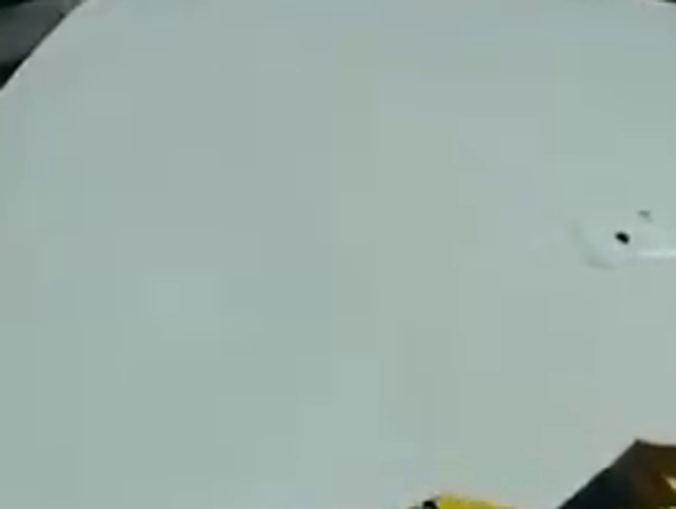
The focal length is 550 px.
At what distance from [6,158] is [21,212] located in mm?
83

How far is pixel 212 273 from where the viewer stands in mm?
275

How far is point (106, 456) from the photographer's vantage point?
201mm

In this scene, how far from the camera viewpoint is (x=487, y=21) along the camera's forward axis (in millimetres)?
561

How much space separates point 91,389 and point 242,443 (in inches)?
3.00

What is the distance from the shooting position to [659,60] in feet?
1.728

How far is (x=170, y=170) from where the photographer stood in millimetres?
342

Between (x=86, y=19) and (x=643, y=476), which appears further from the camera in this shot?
(x=86, y=19)

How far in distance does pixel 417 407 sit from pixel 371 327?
4.6 cm

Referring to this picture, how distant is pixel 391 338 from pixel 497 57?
0.350 m

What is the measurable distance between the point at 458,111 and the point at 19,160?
1.106 feet

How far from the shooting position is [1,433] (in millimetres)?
204

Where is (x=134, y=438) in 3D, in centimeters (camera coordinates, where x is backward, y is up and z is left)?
(-20.7, -7.5, 8.6)

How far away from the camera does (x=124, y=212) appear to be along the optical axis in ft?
1.022

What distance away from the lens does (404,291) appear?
0.877ft

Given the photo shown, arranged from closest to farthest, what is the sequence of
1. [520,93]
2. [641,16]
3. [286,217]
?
1. [286,217]
2. [520,93]
3. [641,16]

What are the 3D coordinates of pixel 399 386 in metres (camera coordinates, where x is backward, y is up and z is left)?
(-0.227, -0.056, -0.026)

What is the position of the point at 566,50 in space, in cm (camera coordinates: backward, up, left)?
(-51.6, 22.0, -23.9)

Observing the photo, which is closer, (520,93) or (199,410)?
(199,410)

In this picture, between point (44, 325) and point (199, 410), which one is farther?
point (44, 325)

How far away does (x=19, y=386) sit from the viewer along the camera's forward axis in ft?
0.729

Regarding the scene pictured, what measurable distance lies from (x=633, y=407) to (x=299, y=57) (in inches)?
15.41

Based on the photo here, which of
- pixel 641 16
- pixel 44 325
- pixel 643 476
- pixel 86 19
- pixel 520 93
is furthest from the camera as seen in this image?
pixel 641 16
